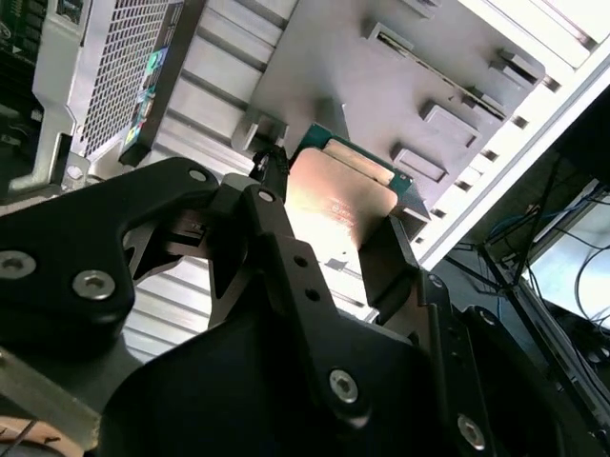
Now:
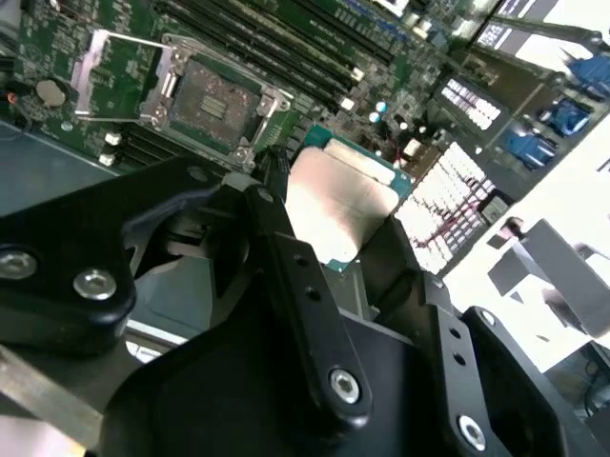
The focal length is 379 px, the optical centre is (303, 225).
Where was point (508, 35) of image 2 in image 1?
out of view
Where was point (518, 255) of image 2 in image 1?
hidden
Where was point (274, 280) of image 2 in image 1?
on the gripper
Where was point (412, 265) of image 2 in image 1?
on the gripper
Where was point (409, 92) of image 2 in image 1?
out of view
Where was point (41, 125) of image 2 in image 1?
out of view
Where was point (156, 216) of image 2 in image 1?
on the gripper
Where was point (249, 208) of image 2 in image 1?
on the gripper
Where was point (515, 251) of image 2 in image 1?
hidden
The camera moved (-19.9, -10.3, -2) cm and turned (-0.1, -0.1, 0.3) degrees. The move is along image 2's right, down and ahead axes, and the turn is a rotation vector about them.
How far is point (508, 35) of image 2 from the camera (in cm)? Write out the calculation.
Match in image 1: out of view, so can't triangulate
Depth ~ 27.1 cm
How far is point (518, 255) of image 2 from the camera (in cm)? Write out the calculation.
Match in image 1: hidden, so can't triangulate
Depth ~ 38.1 cm
